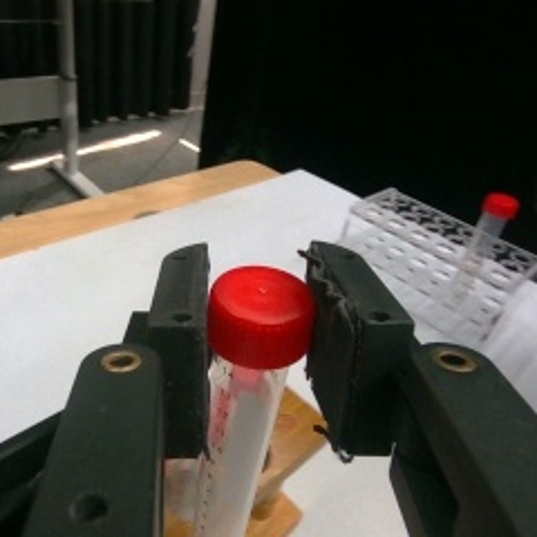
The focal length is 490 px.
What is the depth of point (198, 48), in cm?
270.0
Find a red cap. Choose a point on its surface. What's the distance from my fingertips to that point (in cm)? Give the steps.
Where the fingertips would meet: pixel (254, 301), depth ≈ 11.4 cm
Red cap: pixel (258, 321), depth ≈ 8.5 cm
Forward = object depth - fingertip depth = 8.5 - 11.4 = -2.9 cm
Right of the fingertips ≈ -0.2 cm
Down from the fingertips ≈ 0.2 cm
Distance = √(forward² + right² + down²) = √((-2.9)² + (-0.2)² + 0.2²) = 2.9 cm
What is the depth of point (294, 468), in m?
0.209
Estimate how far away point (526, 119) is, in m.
0.905
